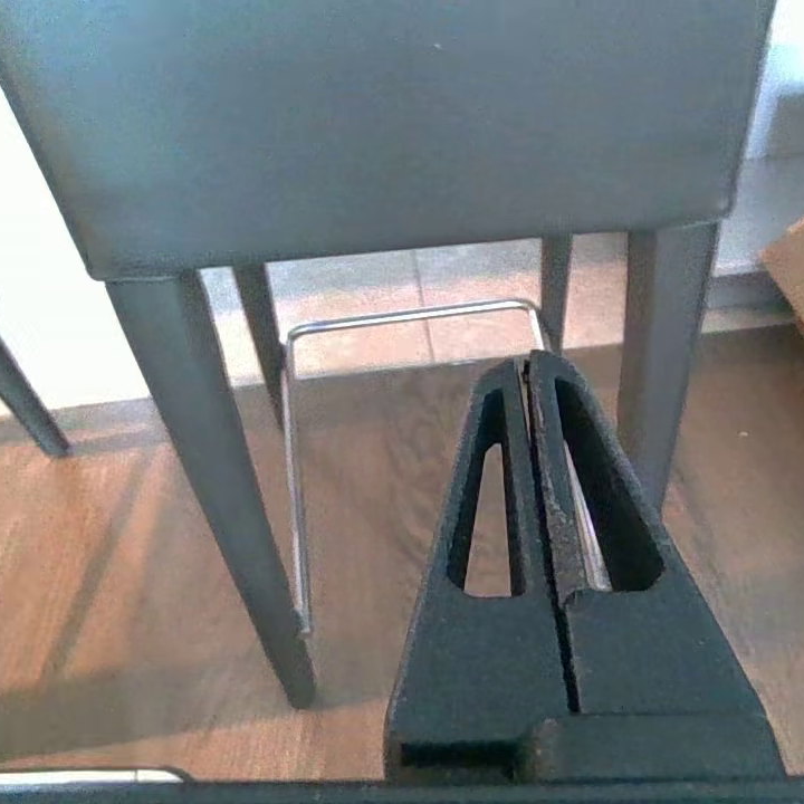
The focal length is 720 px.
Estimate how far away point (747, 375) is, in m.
1.089
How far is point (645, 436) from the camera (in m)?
0.551
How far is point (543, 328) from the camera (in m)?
0.965
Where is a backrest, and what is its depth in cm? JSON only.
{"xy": [258, 130], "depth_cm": 35.0}
